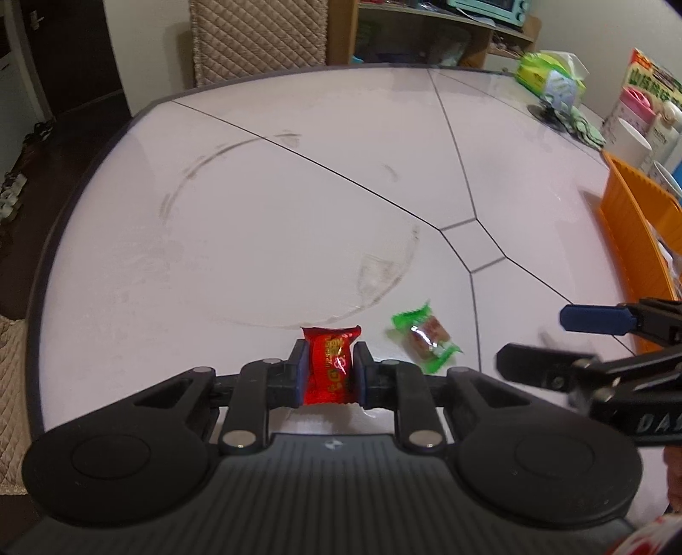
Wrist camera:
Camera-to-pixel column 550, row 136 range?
~15.7 inches
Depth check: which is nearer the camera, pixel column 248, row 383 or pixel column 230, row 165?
pixel column 248, row 383
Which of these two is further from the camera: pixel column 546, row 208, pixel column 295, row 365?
pixel column 546, row 208
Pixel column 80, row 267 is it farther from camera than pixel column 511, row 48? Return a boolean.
false
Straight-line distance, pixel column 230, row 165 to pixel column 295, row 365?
~9.2 inches
